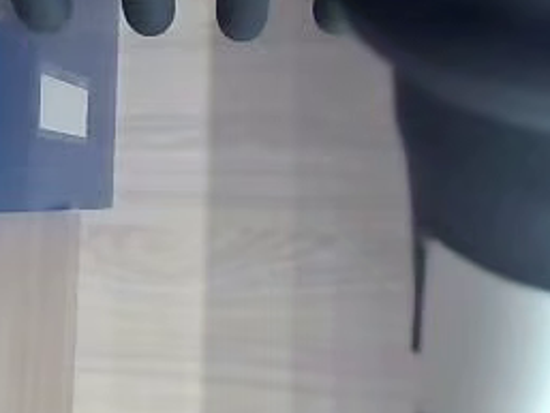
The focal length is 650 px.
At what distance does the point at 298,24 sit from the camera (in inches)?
22.22

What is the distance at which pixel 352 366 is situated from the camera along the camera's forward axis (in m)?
0.563

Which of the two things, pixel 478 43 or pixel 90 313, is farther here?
pixel 90 313

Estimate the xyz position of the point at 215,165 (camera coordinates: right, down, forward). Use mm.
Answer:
(-56, -38, 588)

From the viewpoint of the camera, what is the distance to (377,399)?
55.9 centimetres

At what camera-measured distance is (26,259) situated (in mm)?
525

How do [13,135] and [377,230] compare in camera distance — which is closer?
[13,135]

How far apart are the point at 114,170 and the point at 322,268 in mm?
217

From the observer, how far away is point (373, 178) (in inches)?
21.86

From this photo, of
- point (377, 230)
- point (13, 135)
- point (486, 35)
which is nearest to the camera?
point (486, 35)

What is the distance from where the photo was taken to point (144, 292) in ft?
1.986

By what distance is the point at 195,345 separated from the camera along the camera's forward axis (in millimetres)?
597

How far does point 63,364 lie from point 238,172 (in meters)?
0.240

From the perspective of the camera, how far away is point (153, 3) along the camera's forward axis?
0.566ft

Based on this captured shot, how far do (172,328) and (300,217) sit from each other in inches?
6.23

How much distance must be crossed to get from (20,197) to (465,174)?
429 millimetres

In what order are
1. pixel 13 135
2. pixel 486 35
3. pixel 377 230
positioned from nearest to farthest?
pixel 486 35 → pixel 13 135 → pixel 377 230

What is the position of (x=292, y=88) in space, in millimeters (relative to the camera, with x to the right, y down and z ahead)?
(15, -105, 569)

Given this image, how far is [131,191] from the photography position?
606 mm

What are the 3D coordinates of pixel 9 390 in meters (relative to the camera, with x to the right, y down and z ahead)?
(-0.209, 0.144, 0.509)

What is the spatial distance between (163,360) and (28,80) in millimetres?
291

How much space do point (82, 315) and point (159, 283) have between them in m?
0.085
